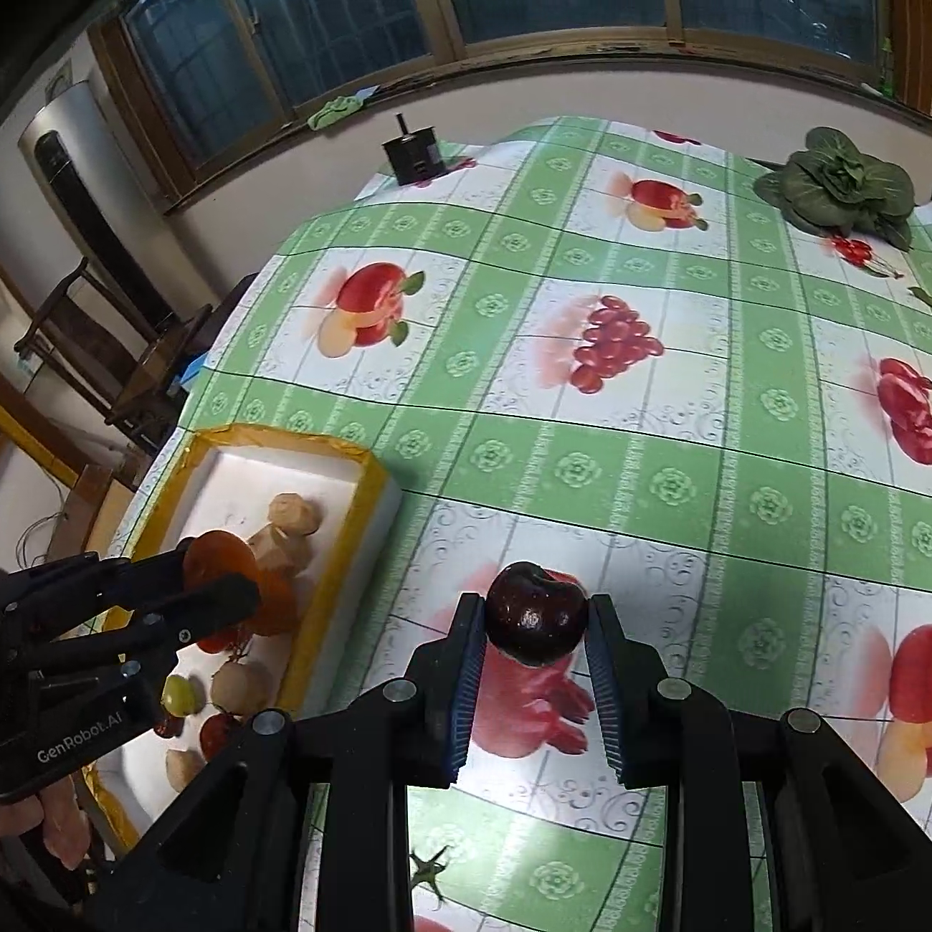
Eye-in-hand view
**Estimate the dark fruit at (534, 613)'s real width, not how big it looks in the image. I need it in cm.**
Something like 2.8 cm.

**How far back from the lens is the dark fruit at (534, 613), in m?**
0.109 m from the camera.

